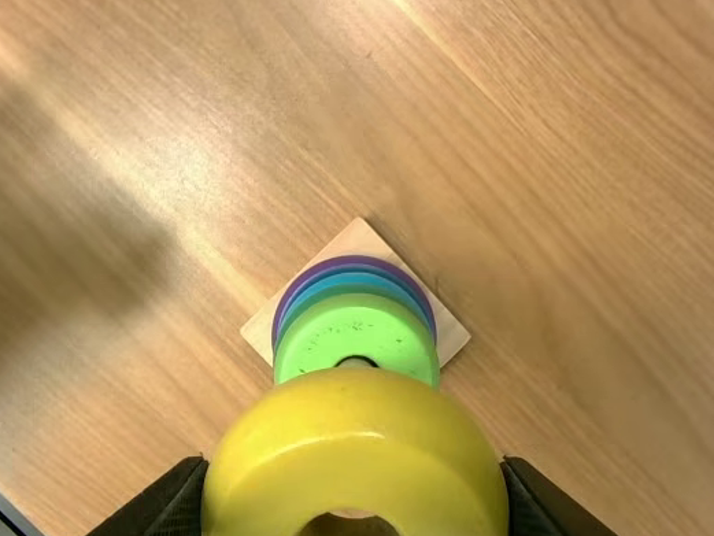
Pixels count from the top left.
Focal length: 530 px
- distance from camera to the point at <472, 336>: 284 mm.
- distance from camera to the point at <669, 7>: 275 mm.
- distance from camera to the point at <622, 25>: 276 mm.
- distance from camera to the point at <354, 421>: 74 mm.
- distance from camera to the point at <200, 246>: 283 mm.
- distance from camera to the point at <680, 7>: 275 mm.
